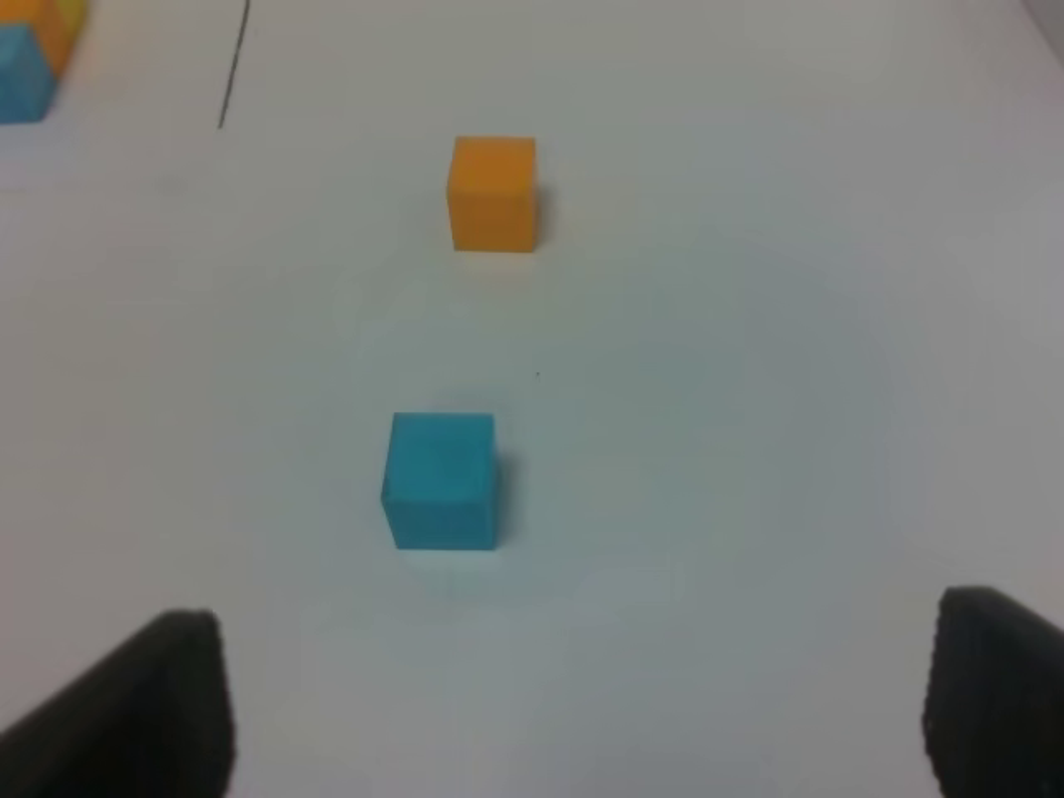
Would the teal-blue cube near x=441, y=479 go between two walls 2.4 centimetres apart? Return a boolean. False
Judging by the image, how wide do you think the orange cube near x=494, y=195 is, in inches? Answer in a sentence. The orange cube near x=494, y=195 has a width of 1.7 inches.
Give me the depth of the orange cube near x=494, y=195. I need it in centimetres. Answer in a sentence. The distance from the camera to the orange cube near x=494, y=195 is 47.5 centimetres.
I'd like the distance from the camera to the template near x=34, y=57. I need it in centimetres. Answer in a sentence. Seen from the camera, the template near x=34, y=57 lies at a depth of 57.8 centimetres.
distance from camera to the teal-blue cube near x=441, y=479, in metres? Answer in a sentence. The camera is separated from the teal-blue cube near x=441, y=479 by 0.375 metres.
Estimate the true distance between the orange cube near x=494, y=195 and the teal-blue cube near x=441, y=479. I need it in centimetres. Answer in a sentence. Measured point to point, the orange cube near x=494, y=195 and the teal-blue cube near x=441, y=479 are 16.1 centimetres apart.
